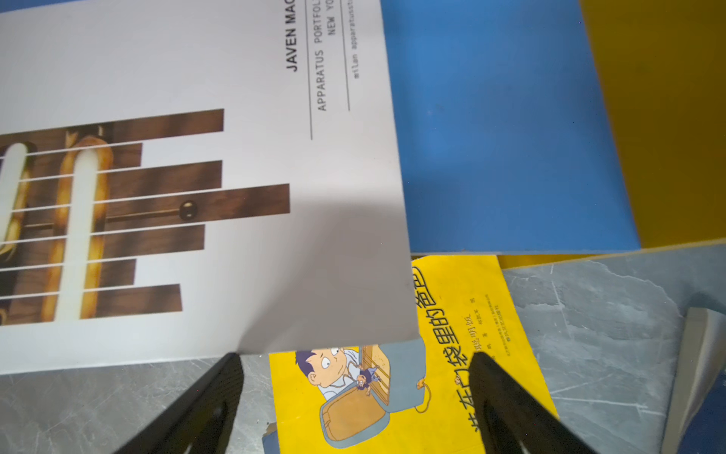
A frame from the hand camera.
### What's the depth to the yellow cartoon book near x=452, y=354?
roughly 20.8 centimetres

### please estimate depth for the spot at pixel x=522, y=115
roughly 13.7 centimetres

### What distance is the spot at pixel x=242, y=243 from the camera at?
roughly 10.4 centimetres

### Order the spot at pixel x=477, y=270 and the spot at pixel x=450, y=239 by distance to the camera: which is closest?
the spot at pixel x=450, y=239

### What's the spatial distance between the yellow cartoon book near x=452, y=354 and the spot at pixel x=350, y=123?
roughly 19.1 centimetres

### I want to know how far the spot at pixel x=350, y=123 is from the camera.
roughly 11.1 centimetres

